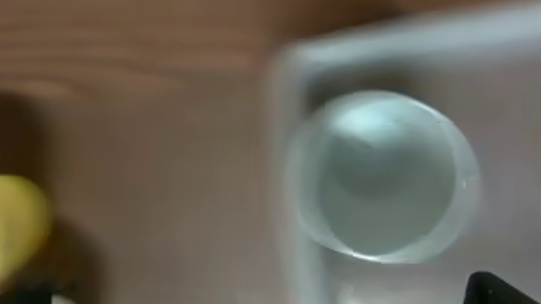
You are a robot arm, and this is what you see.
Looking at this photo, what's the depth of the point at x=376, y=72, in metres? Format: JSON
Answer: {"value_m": 0.345}
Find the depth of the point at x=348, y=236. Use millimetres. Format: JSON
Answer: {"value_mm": 357}
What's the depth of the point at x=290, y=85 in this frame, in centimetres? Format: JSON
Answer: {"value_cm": 35.0}
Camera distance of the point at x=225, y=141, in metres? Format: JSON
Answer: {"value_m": 0.357}
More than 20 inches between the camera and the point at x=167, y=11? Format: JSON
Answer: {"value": false}
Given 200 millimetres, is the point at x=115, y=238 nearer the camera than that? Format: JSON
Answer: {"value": false}
